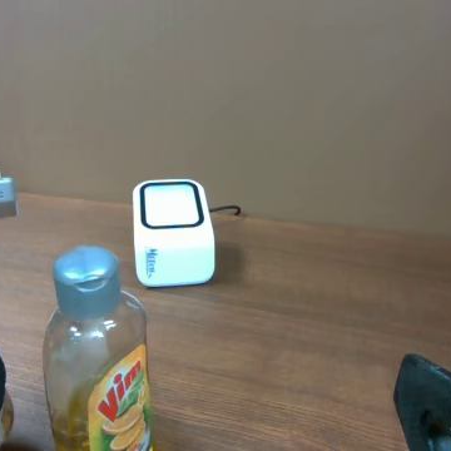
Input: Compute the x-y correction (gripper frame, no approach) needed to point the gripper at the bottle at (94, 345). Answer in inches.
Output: 2.1in to the left; 2.6in down
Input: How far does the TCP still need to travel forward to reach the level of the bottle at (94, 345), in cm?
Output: about 8.4cm
